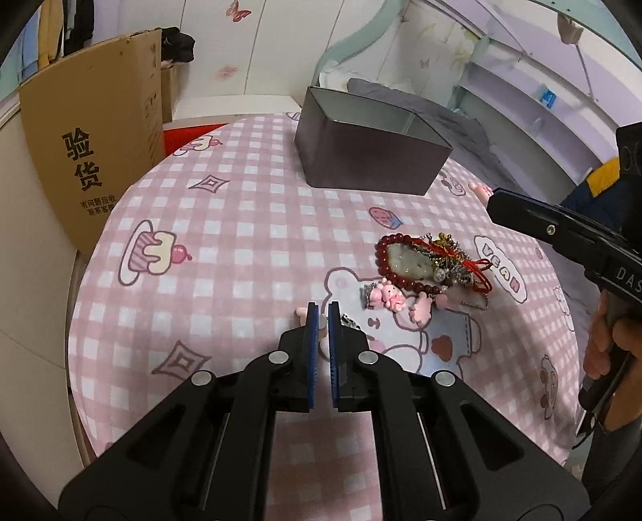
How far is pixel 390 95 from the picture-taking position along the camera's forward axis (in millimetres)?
1094

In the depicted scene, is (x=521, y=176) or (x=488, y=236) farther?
(x=521, y=176)

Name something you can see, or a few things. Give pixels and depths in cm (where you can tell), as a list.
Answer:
- cardboard box (92,160)
- round tabletop (241,249): 15.9 cm
- open grey tin (361,160): 20.7 cm
- pale jade pendant (409,261): 18.5 cm
- small pink charm (301,311)

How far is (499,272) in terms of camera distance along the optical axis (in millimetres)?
220

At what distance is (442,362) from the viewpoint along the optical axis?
0.14m

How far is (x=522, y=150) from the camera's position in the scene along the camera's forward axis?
3.806 ft

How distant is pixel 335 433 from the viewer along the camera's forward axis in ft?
0.33

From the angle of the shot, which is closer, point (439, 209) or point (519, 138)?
point (439, 209)

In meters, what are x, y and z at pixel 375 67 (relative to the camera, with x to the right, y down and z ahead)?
(0.327, -1.106, 1.215)

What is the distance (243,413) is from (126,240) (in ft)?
0.50

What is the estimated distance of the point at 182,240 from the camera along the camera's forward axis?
0.491 ft

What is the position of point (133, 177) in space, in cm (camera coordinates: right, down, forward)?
(-58.7, -21.5, 58.2)

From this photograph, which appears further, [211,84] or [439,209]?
[211,84]

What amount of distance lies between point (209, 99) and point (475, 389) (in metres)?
1.41

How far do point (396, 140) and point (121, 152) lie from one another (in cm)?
73.5

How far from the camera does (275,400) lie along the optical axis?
0.213 feet

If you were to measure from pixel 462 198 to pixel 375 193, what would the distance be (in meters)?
0.15

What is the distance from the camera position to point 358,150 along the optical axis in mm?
196
